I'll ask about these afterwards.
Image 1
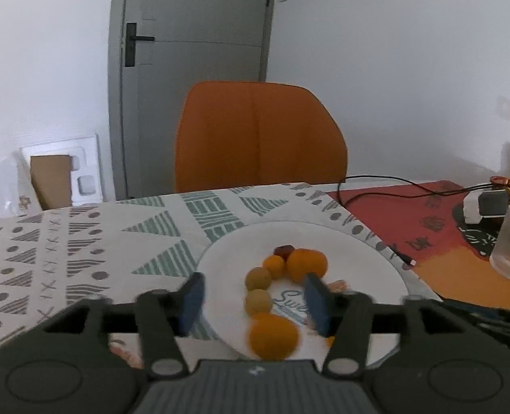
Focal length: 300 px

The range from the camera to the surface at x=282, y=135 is seventy-nine centimetres.
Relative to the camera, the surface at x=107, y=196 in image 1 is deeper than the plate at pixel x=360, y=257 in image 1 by one hundred twenty-six centimetres.
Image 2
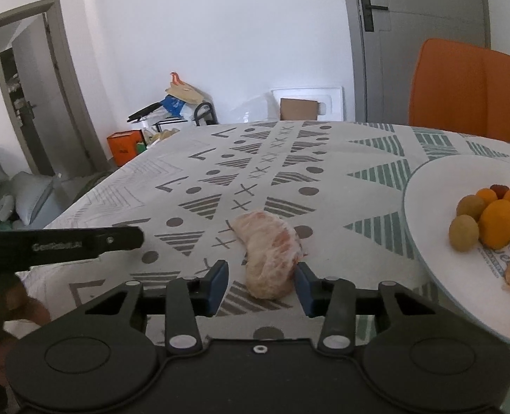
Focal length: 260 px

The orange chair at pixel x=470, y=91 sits forty-three centimetres from the camera.
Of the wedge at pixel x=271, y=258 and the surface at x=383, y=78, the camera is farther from the surface at x=383, y=78.
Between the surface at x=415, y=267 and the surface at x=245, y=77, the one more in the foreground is the surface at x=415, y=267.
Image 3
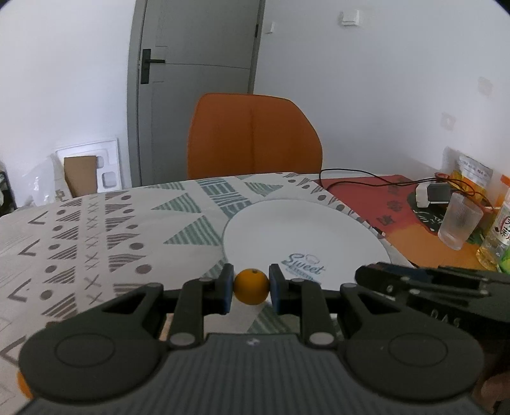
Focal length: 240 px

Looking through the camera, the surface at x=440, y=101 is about fifty-five centimetres away.
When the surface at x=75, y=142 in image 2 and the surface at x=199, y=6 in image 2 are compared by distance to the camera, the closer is the surface at x=199, y=6 in image 2.
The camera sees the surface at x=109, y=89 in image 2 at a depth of two hundred ten centimetres.
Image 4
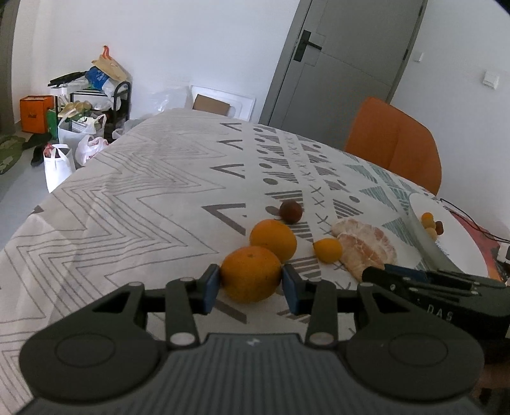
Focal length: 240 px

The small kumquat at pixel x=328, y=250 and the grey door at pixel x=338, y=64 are one hundred sixty-two centimetres apart.
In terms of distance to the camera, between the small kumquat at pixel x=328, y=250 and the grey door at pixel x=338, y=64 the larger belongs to the grey door.
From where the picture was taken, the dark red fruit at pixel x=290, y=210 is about twenty-four centimetres away.
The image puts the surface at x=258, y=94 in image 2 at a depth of one hundred sixty-five centimetres.
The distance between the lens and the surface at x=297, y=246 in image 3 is thirty-one centimetres.
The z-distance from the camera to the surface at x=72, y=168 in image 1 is one hundred forty centimetres.
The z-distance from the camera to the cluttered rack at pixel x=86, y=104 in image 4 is one hundred thirty centimetres.
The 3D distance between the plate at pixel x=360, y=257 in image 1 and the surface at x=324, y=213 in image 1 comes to fourteen centimetres.
